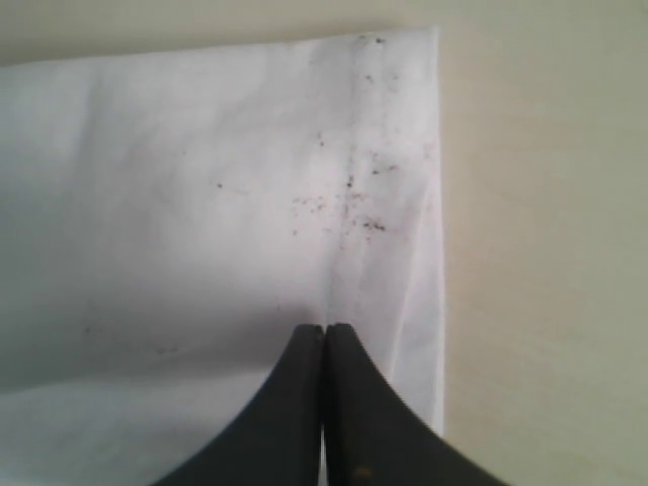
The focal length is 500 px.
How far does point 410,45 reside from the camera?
0.125m

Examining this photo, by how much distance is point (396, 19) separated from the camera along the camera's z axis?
5.84 inches

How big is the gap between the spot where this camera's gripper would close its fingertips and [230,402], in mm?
31

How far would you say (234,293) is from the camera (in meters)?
0.129

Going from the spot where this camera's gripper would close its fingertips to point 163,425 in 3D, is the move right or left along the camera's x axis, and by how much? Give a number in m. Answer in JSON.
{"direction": "left", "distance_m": 0.041}

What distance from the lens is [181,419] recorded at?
132 mm

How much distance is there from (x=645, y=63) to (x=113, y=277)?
5.89 inches

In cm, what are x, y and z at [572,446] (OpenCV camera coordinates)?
(6.5, 5.9, 13.2)

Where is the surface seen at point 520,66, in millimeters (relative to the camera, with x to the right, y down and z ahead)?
(55, -43, 139)

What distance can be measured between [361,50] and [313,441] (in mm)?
93

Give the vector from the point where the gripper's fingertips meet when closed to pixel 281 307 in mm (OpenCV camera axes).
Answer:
(-10, -10, 10)

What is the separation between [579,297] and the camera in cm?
13.3

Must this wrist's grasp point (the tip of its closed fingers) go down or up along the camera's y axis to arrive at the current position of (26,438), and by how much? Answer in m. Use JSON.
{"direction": "down", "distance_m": 0.027}

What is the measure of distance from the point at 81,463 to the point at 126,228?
64 mm

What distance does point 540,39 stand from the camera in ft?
0.451

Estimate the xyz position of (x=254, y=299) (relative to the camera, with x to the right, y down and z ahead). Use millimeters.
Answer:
(-18, 20, 129)

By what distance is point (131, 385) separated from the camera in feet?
0.441

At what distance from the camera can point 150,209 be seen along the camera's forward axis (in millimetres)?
130

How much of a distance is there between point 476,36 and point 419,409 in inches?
4.07

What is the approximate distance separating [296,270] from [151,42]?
0.098 m

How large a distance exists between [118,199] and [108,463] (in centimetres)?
7.0

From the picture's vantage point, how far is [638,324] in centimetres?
12.9
